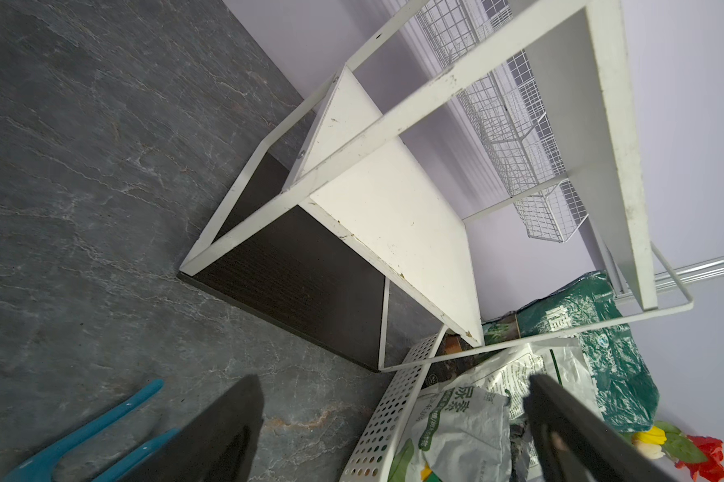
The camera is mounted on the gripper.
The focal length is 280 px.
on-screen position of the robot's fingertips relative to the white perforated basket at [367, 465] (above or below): Above.
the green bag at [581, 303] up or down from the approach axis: Down.
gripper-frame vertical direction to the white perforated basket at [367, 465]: Down.
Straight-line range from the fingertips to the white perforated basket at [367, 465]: 26 centimeters.
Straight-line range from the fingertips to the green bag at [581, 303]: 43 centimeters.
